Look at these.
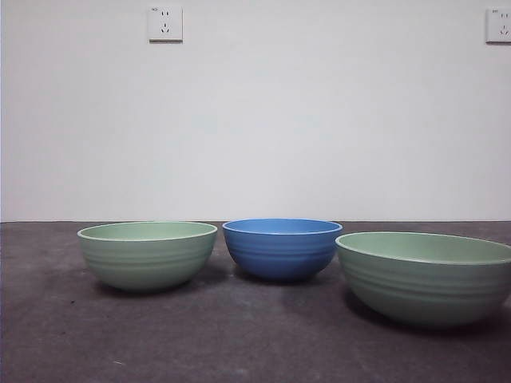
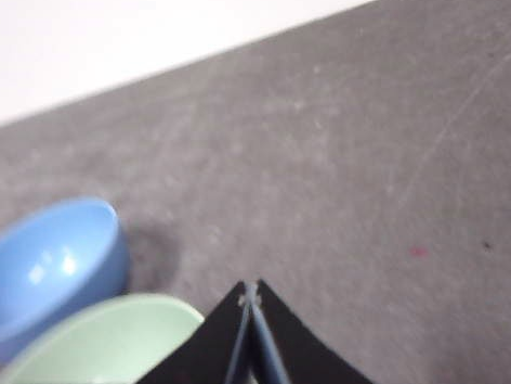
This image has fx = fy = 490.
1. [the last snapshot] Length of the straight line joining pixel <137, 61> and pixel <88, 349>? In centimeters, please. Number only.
61.3
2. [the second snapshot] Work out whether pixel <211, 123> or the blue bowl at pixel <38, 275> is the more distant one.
pixel <211, 123>
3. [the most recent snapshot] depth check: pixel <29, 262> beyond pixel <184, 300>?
Yes
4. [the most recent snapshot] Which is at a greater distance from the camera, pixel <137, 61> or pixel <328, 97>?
pixel <137, 61>
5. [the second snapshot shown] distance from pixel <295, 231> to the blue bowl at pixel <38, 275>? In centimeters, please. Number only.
21.4
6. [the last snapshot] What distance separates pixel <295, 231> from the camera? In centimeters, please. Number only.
35.6
